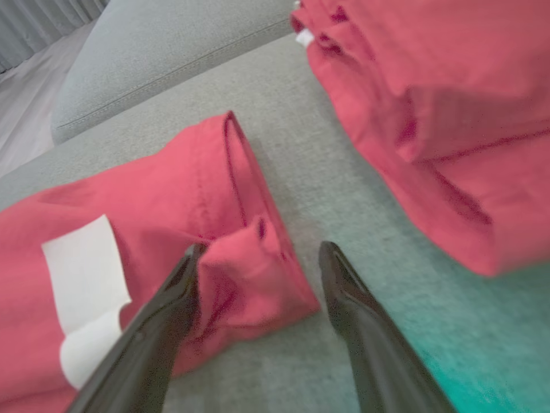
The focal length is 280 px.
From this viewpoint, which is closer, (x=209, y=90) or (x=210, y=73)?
(x=209, y=90)

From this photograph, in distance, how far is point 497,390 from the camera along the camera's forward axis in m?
0.07

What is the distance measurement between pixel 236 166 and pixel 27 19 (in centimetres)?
397.7

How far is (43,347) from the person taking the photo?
0.274 feet

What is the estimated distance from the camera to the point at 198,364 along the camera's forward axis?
3.33 inches

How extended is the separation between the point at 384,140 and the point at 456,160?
2.2 cm

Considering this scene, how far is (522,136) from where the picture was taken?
0.251 ft

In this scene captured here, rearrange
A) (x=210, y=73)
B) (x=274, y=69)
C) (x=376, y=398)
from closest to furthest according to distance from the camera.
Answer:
1. (x=376, y=398)
2. (x=274, y=69)
3. (x=210, y=73)

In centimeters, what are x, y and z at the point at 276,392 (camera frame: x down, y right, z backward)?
(5.2, 0.0, -7.6)

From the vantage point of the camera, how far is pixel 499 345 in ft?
0.23

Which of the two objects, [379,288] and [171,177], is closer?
[379,288]

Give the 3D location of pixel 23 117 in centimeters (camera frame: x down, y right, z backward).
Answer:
(-53.9, -151.2, -161.6)

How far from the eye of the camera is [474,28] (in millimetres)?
89

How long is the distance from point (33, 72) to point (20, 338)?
10.474 ft

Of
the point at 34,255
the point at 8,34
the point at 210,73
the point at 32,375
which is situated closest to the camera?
the point at 32,375

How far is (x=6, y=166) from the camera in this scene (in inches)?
49.49

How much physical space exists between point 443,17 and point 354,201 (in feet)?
0.22

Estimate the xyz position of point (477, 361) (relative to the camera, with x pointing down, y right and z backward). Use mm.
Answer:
(39, 51, -70)

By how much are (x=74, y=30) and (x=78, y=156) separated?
370.0 cm

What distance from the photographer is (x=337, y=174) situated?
119 millimetres

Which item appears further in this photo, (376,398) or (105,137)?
(105,137)

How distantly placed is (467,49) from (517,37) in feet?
0.04

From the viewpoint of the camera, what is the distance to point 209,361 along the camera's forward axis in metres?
0.09
